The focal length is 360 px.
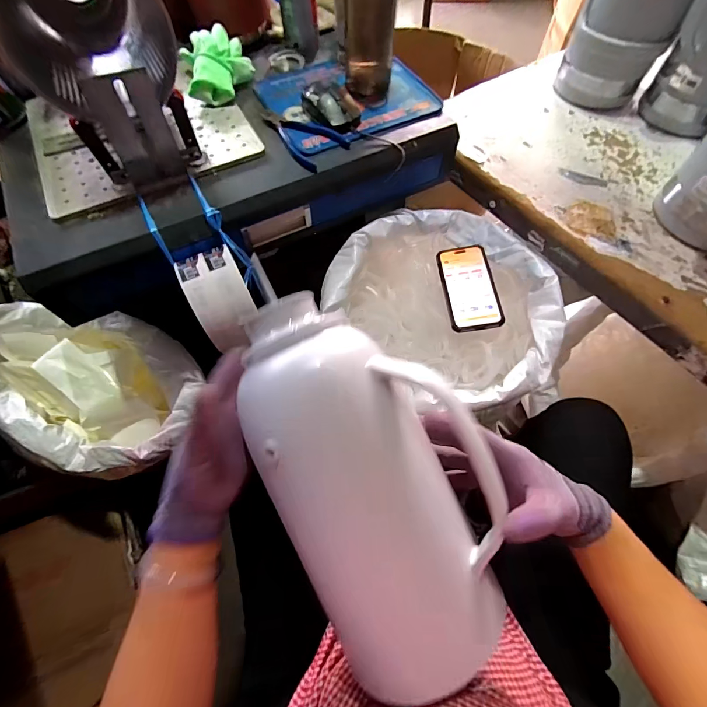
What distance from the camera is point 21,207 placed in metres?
0.460

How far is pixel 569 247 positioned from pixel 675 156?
316mm

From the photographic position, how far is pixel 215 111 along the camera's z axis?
0.563m

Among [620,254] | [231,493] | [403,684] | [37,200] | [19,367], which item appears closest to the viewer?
[403,684]

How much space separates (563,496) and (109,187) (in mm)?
639

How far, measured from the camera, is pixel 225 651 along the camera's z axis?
0.607 m

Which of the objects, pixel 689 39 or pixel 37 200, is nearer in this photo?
pixel 37 200

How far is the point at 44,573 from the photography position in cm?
79.5

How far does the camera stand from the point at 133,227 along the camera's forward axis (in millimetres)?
474

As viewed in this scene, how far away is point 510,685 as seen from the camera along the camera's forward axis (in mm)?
361

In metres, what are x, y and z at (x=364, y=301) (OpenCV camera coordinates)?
(0.021, -0.095, 0.658)

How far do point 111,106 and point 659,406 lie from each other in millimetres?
1047

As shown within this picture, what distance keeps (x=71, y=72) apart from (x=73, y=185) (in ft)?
0.465

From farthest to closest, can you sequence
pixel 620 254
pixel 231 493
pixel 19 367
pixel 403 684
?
pixel 19 367 → pixel 620 254 → pixel 231 493 → pixel 403 684

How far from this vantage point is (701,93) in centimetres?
60.7

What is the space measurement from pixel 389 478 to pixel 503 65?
1389 millimetres

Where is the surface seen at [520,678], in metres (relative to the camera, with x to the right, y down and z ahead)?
(0.173, 0.336, 0.374)

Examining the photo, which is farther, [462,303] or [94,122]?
[462,303]

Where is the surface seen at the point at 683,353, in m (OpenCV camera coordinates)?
(0.445, 0.000, 0.488)

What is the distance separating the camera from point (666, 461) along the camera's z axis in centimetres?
64.2

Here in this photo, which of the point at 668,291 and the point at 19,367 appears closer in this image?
the point at 668,291

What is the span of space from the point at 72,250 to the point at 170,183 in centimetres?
15.2

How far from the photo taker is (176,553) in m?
0.312
